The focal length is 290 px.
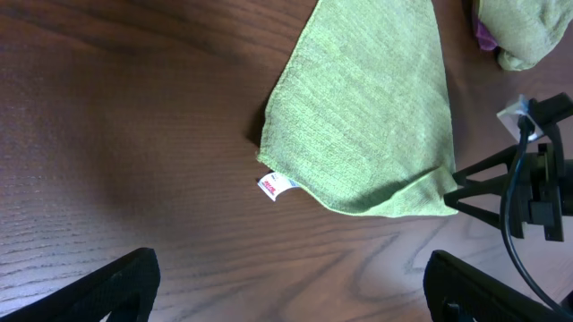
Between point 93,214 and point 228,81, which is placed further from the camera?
point 228,81

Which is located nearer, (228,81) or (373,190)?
(228,81)

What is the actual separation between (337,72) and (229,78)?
11.7 cm

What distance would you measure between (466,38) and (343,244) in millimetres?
375

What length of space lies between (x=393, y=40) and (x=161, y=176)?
11.55 inches

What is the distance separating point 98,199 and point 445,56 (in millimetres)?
445

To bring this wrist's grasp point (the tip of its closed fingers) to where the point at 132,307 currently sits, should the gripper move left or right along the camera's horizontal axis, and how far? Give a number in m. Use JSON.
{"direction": "left", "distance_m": 0.044}

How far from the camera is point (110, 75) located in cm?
19.0

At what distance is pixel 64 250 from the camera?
17.6 centimetres

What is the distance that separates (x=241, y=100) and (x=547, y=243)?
73.5cm

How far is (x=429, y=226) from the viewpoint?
382 mm

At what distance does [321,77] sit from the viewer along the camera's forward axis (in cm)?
28.4

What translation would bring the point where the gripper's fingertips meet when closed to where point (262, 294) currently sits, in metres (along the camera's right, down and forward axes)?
(-0.021, 0.081, 0.154)

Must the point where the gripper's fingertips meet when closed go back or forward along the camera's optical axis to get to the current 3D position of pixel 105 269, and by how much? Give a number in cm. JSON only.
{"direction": "back", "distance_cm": 2.0}

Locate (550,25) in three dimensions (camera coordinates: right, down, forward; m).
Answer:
(0.404, -0.211, 0.446)

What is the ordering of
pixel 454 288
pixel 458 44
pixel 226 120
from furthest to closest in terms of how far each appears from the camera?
pixel 458 44 → pixel 226 120 → pixel 454 288

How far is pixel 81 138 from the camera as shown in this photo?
7.12 inches

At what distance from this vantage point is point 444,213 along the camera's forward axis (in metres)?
0.374

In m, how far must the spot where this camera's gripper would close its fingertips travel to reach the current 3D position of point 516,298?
0.060

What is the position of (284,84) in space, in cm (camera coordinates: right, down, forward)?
(-0.4, -6.9, 26.2)

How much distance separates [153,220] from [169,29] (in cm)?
13.8

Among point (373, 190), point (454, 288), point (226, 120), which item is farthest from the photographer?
point (373, 190)

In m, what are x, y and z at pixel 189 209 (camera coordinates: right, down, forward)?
(-0.074, 0.036, 0.217)

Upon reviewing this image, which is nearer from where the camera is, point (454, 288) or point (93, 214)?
point (454, 288)

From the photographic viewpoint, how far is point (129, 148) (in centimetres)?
19.6

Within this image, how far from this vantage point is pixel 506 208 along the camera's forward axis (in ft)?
0.887

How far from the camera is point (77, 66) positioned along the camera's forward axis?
0.591 feet
